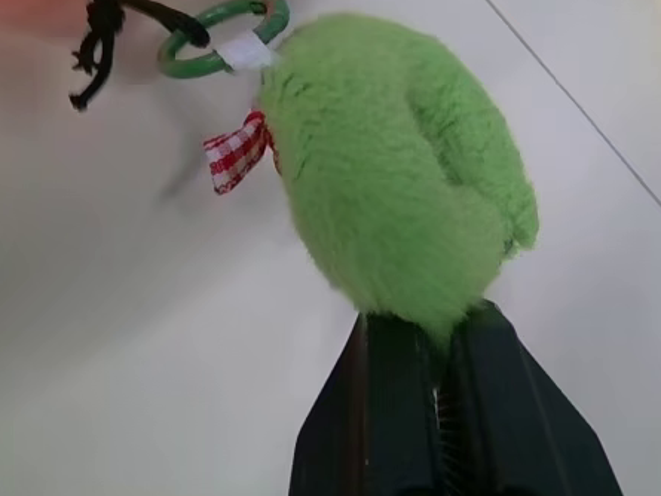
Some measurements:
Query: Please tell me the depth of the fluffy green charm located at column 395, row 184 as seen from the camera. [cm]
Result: 8.1 cm from the camera.
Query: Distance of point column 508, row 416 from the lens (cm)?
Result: Approximately 6.6 cm.
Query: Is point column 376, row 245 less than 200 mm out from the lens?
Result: Yes
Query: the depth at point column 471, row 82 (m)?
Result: Point column 471, row 82 sits about 0.104 m away.
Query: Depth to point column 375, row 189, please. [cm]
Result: I'd estimate 8.0 cm.
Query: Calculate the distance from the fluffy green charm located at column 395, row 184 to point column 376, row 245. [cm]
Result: The distance is about 0.9 cm.
